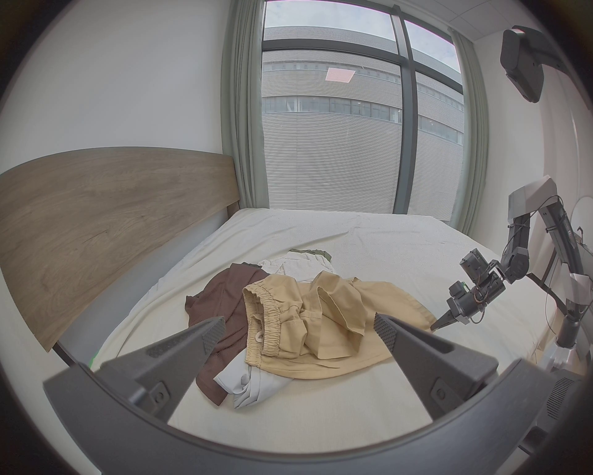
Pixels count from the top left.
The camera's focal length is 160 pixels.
Roughly how far is the surface at (392, 102) from the surface at (367, 189) in the actual scene? (in feet) Roughly is fine. Answer: 3
Which is closer to the camera if you compare the surface at (355, 209) and the surface at (335, 125)? Answer: surface at (335, 125)
I need the actual distance from the surface at (161, 209) to the surface at (253, 134), not the on-screen one. (in feet) Roughly is fine. Answer: 3
